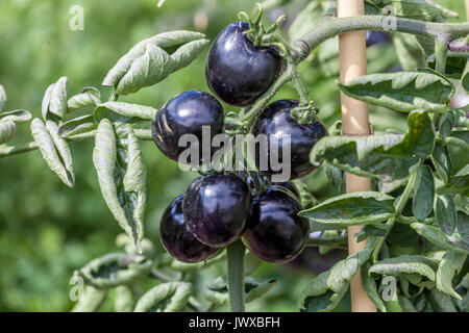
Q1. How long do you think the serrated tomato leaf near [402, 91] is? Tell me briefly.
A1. close to 6.1 cm

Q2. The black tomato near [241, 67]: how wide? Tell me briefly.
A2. About 4.6 cm.

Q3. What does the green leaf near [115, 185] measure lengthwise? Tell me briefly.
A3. Roughly 7.7 cm at its longest.

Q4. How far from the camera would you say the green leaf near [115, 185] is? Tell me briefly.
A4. Maybe 51.6 cm.

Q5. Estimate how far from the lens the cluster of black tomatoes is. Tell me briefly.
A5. About 52.2 cm.

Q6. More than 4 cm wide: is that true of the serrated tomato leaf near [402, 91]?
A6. No.

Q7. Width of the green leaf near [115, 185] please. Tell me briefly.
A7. Approximately 2.6 cm.

